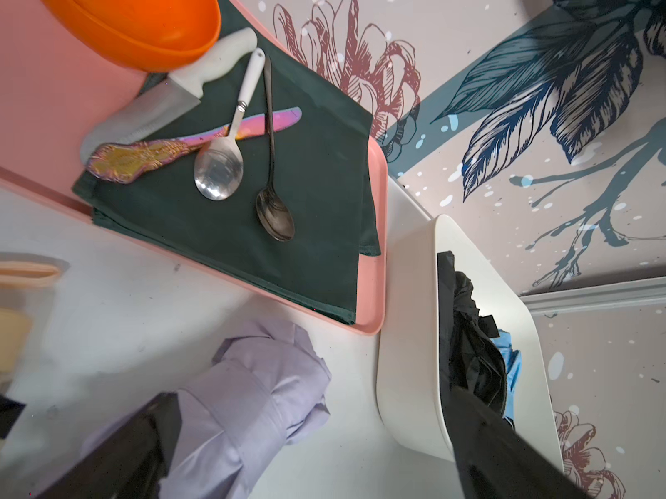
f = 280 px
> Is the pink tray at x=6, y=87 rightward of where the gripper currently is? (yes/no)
No.
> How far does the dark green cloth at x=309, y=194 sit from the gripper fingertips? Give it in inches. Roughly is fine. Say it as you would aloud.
Nine inches.
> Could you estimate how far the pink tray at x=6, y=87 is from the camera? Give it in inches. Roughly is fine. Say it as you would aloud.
Six inches.
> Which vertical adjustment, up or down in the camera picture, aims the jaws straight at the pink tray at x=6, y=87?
Up.
